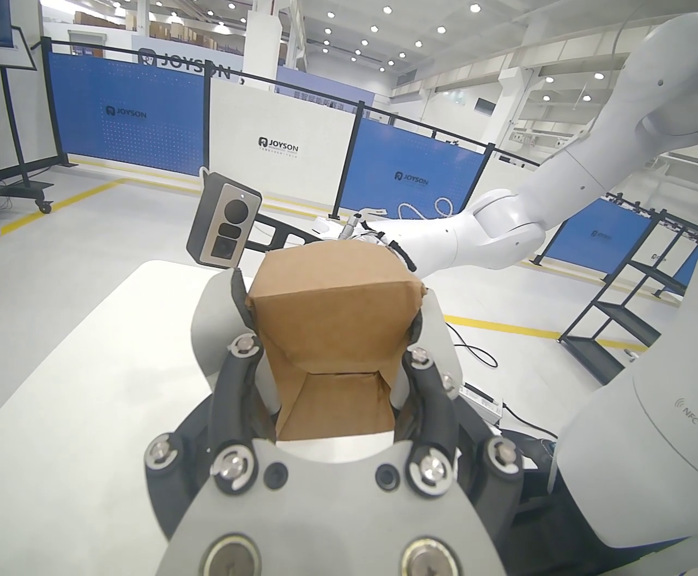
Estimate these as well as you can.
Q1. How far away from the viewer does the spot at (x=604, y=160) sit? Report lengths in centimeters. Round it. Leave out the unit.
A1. 29

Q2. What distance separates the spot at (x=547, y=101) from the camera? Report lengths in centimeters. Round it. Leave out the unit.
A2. 442

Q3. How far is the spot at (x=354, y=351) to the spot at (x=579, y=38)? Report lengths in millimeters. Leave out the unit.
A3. 6342

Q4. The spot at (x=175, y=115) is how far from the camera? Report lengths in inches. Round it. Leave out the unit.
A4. 93

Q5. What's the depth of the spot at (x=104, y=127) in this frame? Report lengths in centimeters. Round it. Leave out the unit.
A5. 237

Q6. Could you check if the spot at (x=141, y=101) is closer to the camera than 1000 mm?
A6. No

